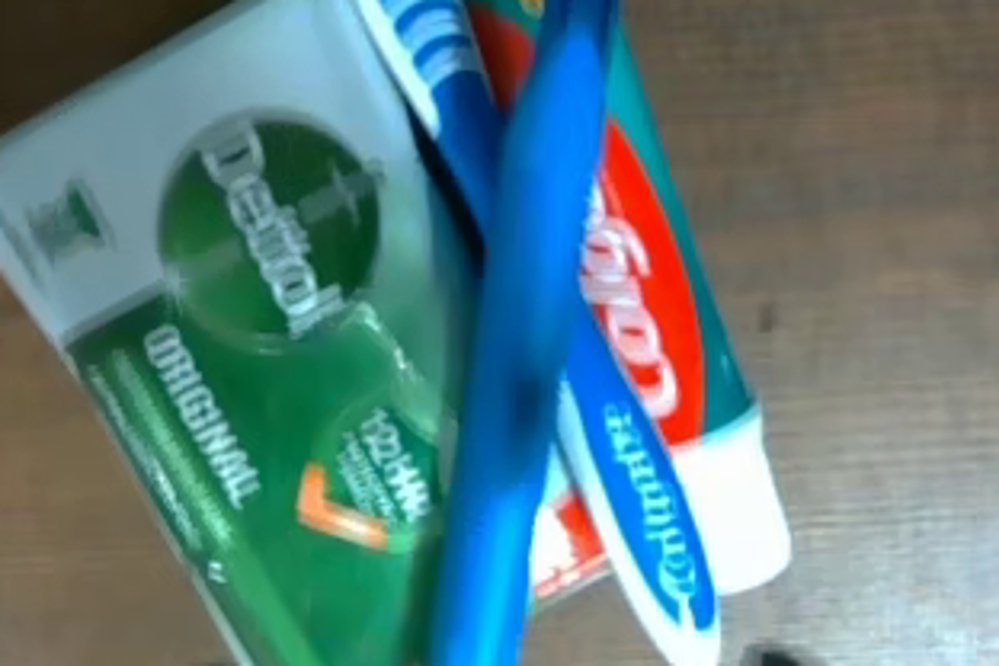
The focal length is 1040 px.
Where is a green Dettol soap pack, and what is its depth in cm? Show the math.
Position in the image: (212, 225)
Endpoints: (131, 65), (431, 564)
Span in pixels = √((431 - 131)² + (564 - 65)²) = 582 px
Physical span ≈ 7.1 cm
Distance from the camera = focal length · physical span / span in pixels = 1040 · 7.1 / 582 = 12.7 cm
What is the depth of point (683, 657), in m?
0.139
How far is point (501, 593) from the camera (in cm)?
12.6
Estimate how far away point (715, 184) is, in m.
0.154
